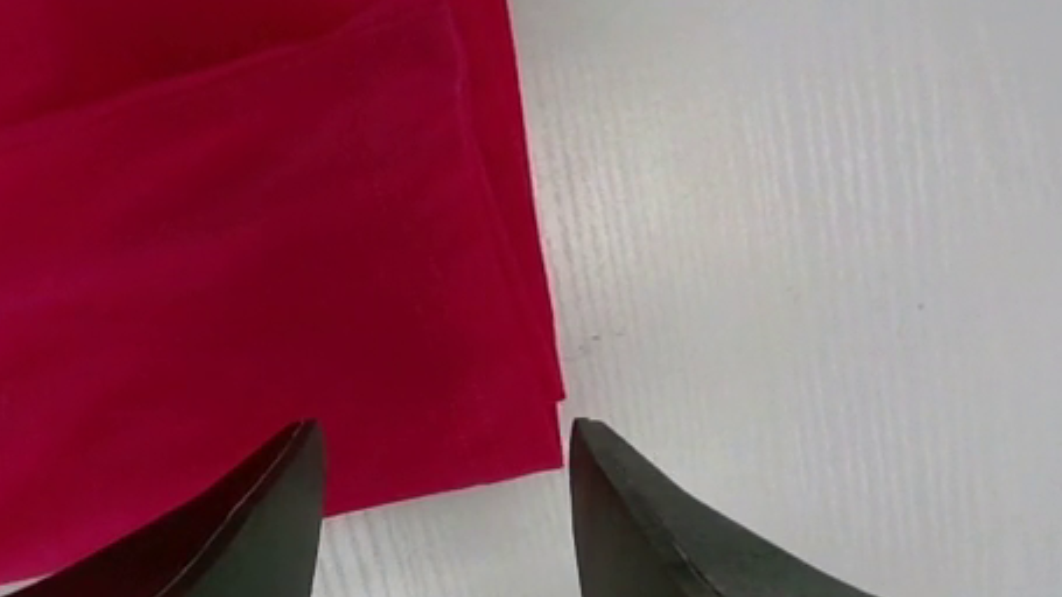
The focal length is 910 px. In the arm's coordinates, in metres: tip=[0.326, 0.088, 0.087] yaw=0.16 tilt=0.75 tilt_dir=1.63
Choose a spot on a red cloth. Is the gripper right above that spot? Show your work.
Red cloth: pixel (113, 159)
Spot straight below the gripper: (420, 371)
Offset right in the picture ≈ -0.068 m
Offset up in the picture ≈ 0.050 m
Picture right, in the arm's axes = (cos(yaw), sin(yaw)) = (cos(0.16), sin(0.16)) = (0.987, 0.159)
Picture up, in the arm's axes = (-sin(yaw), cos(yaw)) = (-0.159, 0.987)
Move = offset right × picture right + offset up × picture up = -0.068 × (0.987, 0.159) + 0.050 × (-0.159, 0.987) = (-0.075, 0.039) m
New position = tip + move = (0.326, 0.088) + (-0.075, 0.039) = (0.251, 0.127) m
Length of the move = √((-0.075)² + 0.039²) = 0.085 m
Lined up (within 0.02 m)? 0.085 ≥ 0.02, so no
